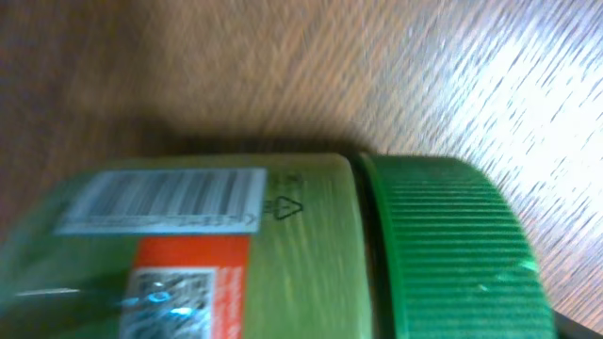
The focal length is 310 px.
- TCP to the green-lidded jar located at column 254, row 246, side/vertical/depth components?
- left by 8 mm, up by 33 mm, back by 25 mm
